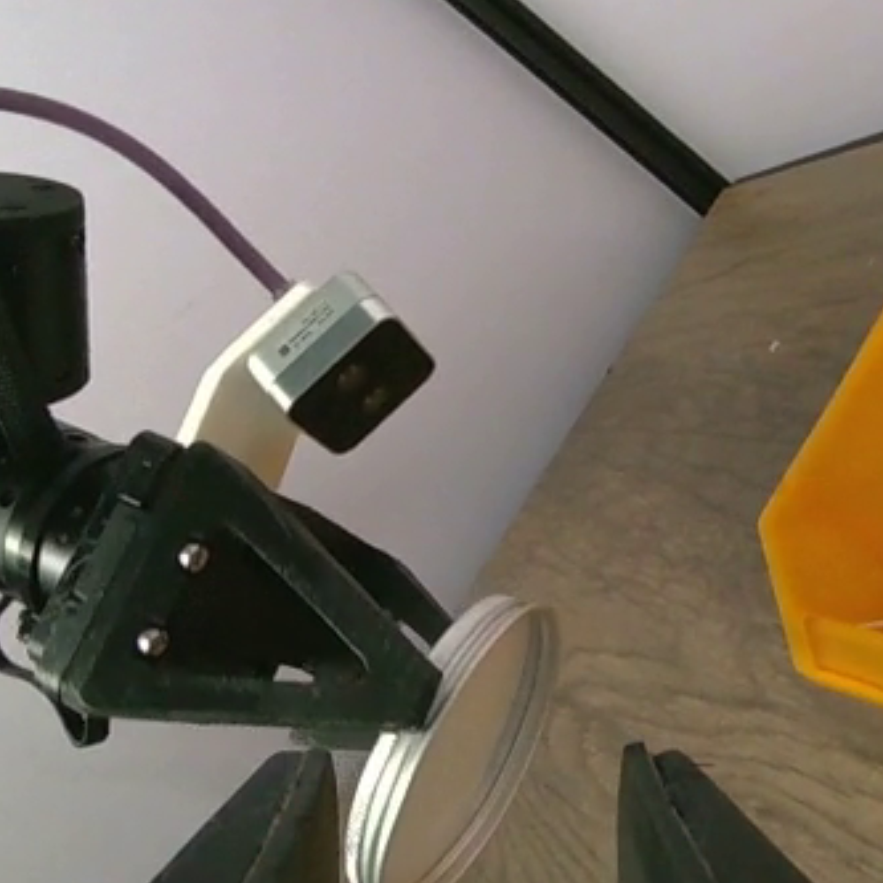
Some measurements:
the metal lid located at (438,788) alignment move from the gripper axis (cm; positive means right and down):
(-0.8, 10.0)
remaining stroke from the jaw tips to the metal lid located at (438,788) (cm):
10.6
